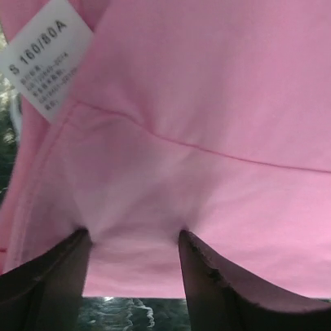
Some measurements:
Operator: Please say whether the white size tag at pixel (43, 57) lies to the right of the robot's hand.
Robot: no
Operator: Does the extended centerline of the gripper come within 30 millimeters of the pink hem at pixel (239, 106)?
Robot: no
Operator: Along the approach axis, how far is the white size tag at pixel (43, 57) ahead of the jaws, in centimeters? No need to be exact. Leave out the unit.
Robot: 2
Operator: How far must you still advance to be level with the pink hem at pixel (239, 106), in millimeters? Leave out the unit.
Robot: 19
